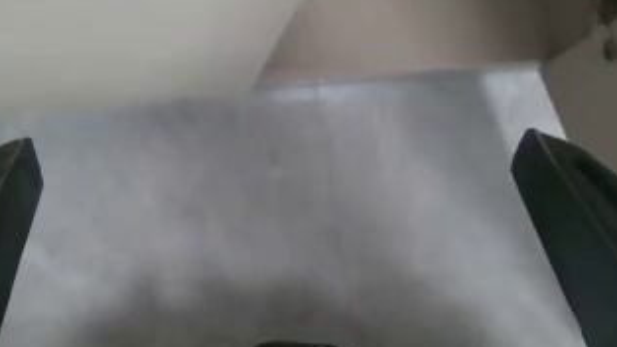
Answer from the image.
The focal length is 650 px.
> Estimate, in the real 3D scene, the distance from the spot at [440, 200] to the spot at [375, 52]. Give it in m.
0.232 m
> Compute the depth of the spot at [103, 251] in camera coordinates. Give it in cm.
72.5 cm
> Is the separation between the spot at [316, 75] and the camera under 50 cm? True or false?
false
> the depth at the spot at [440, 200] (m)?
0.862 m
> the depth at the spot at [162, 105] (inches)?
30.8 in
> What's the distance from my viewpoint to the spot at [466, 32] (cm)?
77.9 cm
